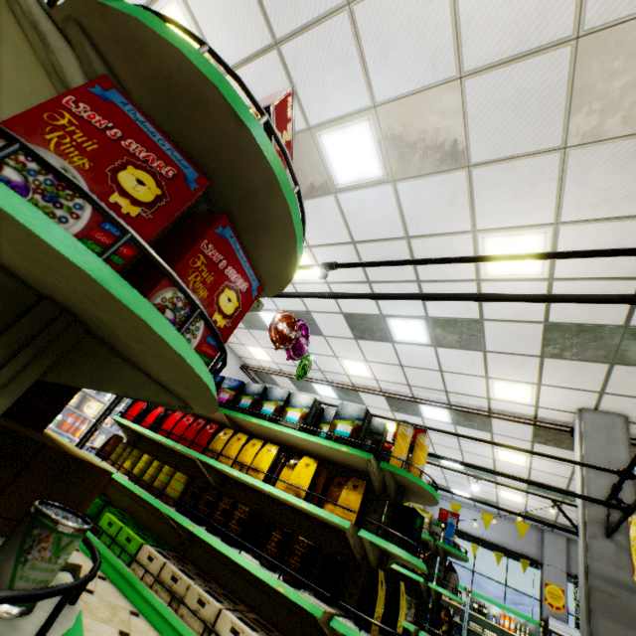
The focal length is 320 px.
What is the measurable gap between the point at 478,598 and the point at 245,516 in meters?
13.7

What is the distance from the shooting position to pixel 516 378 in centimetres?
613

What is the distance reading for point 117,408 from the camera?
7.32 meters

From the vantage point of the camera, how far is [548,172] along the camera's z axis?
132 inches

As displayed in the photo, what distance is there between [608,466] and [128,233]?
295 inches

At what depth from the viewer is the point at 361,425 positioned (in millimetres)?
3301

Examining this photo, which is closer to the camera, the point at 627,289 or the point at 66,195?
the point at 66,195

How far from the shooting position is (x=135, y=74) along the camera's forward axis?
0.88 meters

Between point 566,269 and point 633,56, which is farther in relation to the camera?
point 566,269

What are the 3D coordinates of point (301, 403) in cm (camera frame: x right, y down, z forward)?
(-20, 103, 382)

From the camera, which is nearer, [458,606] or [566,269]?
[566,269]

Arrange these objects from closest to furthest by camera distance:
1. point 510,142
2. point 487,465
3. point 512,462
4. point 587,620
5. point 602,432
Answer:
point 510,142
point 587,620
point 602,432
point 512,462
point 487,465

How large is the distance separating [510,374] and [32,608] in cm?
695

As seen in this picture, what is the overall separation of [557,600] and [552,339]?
39.4ft

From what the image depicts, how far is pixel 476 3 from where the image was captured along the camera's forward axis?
8.71 feet

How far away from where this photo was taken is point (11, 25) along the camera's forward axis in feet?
3.05

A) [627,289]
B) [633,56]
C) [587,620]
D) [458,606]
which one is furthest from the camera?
[458,606]

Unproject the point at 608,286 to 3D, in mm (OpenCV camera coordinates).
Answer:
(3688, -397, 4035)

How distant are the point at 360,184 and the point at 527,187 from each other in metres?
1.96

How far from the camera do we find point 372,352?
24.7 ft

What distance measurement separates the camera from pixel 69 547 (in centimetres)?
73

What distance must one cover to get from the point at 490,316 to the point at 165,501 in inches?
208

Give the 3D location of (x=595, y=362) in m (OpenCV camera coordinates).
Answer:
(4.41, 0.70, 5.05)
